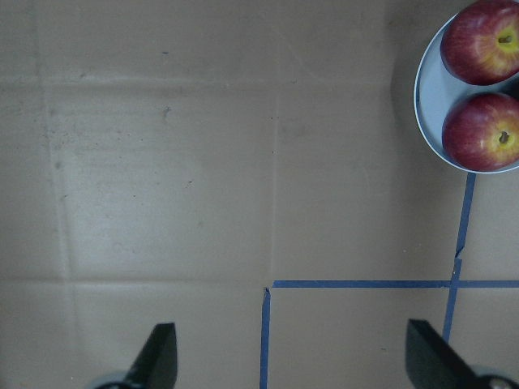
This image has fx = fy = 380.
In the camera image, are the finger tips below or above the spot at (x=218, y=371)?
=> Above.
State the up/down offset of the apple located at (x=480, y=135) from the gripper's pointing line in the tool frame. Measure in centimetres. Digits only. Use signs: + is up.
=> 9.4
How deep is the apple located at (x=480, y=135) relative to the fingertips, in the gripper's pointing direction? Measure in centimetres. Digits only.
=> 21.6
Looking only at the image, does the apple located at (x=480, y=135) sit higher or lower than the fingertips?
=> Higher.
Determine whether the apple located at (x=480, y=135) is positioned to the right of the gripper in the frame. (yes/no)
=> Yes.
